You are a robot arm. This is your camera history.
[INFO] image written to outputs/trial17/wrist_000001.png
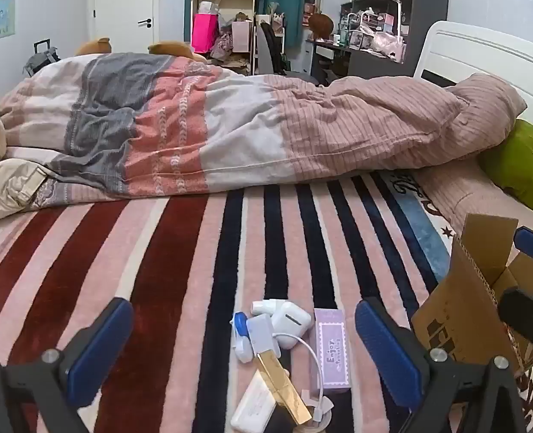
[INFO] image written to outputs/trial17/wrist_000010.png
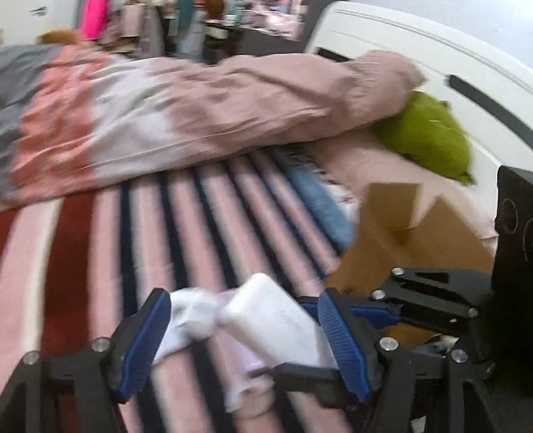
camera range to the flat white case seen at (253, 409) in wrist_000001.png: 0.21 m.
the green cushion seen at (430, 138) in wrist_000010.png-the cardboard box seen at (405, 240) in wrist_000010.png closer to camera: The cardboard box.
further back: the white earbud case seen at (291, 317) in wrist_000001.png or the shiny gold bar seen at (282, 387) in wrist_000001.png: The white earbud case.
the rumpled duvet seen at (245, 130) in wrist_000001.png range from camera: 0.48 m.
